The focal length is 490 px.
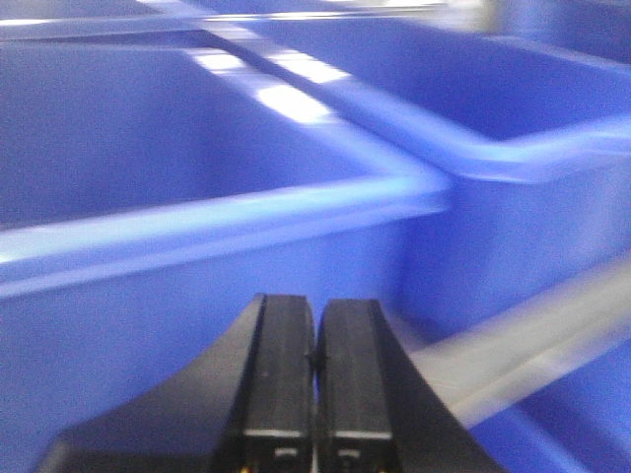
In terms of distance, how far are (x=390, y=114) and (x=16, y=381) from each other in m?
0.287

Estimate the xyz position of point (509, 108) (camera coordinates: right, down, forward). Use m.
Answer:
(0.275, -0.142, 0.657)

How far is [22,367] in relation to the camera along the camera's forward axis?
228 mm

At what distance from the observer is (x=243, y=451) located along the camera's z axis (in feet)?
0.245

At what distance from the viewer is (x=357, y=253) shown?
31.0 cm

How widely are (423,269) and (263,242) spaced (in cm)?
17.6

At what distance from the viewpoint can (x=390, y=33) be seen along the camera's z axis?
2.590 feet

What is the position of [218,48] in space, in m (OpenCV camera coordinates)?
(-0.098, -0.189, 0.557)

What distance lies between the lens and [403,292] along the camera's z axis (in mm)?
408

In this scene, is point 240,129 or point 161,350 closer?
point 161,350

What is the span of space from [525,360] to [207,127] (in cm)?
37.2

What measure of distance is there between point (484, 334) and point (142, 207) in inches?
15.94

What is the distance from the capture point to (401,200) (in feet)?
0.996

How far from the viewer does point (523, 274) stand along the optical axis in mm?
375

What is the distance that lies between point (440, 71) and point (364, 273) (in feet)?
1.558

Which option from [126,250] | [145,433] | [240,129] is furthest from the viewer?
[240,129]

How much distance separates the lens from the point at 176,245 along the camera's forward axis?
0.227m

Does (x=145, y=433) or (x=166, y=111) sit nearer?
(x=145, y=433)

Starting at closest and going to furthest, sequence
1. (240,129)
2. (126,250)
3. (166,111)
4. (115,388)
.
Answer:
(126,250) → (115,388) → (240,129) → (166,111)

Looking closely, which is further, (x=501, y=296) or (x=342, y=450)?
(x=501, y=296)

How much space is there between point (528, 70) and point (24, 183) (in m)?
0.628

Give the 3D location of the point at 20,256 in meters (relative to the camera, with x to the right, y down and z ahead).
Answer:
(-0.113, 0.017, 0.196)

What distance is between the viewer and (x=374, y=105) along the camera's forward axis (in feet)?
1.240
